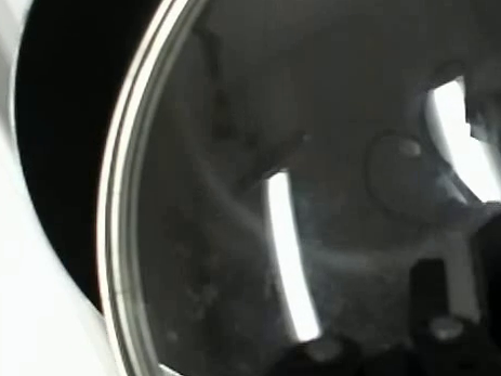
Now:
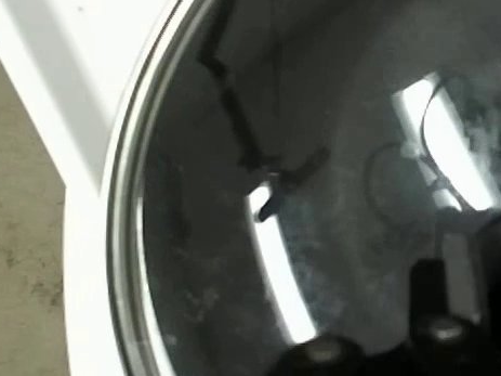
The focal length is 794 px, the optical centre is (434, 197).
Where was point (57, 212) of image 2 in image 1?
out of view
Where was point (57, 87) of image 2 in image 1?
out of view
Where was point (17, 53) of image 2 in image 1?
out of view
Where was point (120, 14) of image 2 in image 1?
out of view
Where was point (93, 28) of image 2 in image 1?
out of view
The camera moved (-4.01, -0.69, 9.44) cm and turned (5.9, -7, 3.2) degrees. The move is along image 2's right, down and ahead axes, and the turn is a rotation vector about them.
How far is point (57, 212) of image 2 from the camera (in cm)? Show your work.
In image 1: out of view, so can't triangulate
Depth by eye ≈ 125.3 cm
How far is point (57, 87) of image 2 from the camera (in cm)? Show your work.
In image 1: out of view, so can't triangulate
Depth by eye ≈ 33.2 cm
